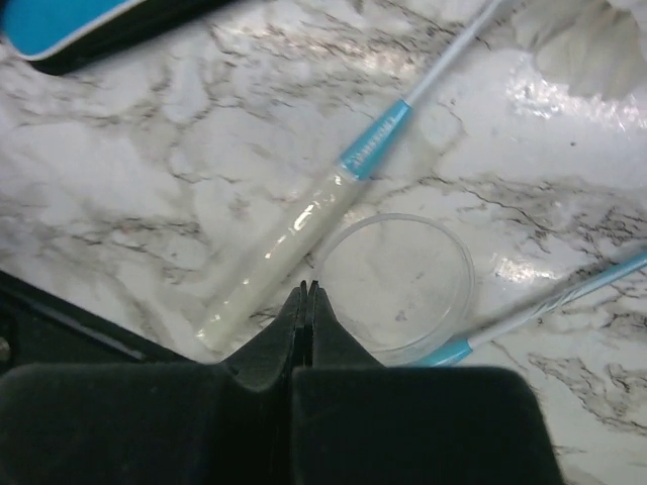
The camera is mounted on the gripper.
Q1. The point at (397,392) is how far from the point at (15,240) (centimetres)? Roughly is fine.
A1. About 43 centimeters, straight-line.

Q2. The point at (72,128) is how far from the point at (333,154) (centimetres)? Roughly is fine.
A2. About 20 centimeters, straight-line.

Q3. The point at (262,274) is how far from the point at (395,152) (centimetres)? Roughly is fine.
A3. About 11 centimeters, straight-line.

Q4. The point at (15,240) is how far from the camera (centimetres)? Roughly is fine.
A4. 35 centimeters.

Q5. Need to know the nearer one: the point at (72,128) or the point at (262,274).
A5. Pretty sure it's the point at (262,274).

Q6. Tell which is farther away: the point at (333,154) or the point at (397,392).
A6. Probably the point at (333,154).

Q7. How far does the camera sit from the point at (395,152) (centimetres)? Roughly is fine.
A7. Its depth is about 23 centimeters.

